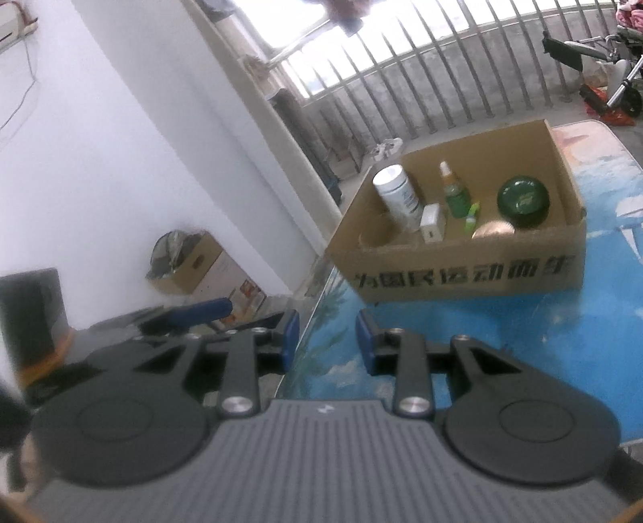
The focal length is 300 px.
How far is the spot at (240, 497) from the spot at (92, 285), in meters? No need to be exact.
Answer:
Roughly 1.84 meters.
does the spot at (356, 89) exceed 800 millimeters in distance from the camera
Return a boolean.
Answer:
True
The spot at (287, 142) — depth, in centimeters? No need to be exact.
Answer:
Roughly 129 centimeters.
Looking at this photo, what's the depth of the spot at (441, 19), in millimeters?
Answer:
Roughly 1370 millimeters.
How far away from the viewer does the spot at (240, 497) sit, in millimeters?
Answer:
Roughly 34 millimeters.
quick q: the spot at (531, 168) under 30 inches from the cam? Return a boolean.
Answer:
True
